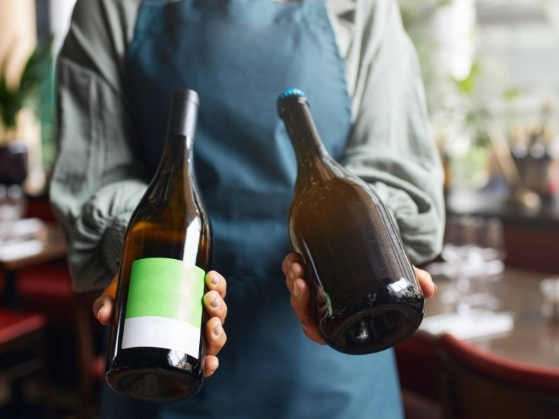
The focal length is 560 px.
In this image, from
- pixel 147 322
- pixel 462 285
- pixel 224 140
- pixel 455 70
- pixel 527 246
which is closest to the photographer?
pixel 147 322

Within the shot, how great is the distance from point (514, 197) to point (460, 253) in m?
0.94

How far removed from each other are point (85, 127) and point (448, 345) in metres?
0.76

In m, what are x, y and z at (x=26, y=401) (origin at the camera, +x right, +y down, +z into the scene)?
(-1.28, 0.97, 2.79)

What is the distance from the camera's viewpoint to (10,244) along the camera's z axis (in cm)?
244

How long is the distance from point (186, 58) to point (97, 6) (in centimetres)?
14

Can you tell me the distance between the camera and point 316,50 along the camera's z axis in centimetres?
74

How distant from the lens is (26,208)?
3703 millimetres

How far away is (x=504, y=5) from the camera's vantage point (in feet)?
9.51

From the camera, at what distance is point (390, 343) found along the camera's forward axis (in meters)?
0.54

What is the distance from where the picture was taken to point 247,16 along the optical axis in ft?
2.43

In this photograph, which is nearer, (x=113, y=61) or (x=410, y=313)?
(x=410, y=313)

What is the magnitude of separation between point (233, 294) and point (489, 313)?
98cm

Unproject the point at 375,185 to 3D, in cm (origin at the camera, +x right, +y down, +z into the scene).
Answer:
(12, -3, 69)

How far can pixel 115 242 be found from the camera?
65cm

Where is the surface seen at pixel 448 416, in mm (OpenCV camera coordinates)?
(324, 398, 1103)

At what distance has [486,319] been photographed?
140 cm

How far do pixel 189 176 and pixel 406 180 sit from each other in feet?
0.89

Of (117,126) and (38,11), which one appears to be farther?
(38,11)

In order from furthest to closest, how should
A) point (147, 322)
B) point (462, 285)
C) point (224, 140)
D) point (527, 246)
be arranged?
point (527, 246)
point (462, 285)
point (224, 140)
point (147, 322)

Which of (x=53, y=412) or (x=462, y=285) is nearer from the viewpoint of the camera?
(x=462, y=285)

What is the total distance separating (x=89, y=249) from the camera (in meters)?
0.68

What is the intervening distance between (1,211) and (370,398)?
7.62ft
